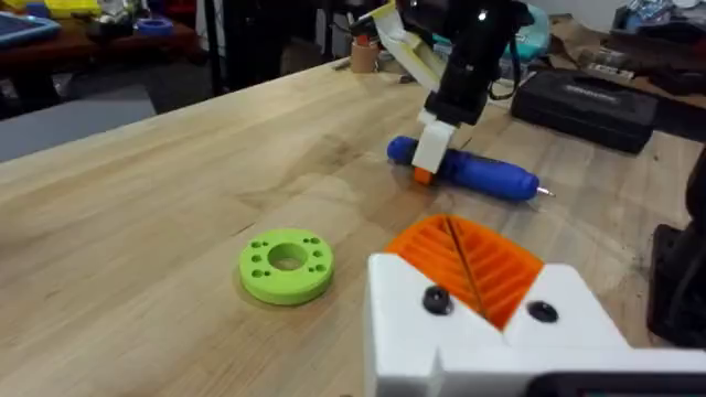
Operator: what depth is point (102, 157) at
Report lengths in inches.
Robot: 19.9 in
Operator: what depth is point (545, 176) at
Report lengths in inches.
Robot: 22.4 in
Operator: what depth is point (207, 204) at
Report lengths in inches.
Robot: 17.7 in
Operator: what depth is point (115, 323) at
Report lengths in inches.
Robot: 12.6 in
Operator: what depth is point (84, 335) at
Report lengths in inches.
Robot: 12.2 in
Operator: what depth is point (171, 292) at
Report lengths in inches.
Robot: 13.7 in
